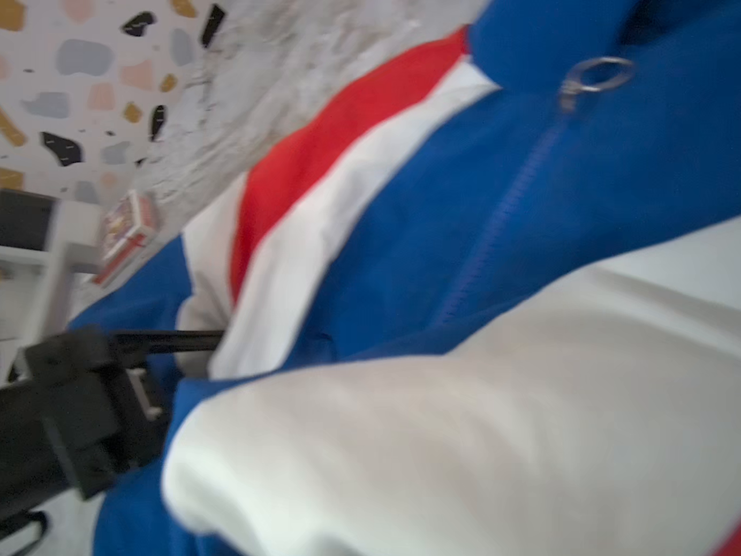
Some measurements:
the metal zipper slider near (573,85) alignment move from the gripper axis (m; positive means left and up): [-0.104, 0.102]
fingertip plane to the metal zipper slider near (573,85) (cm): 12.8
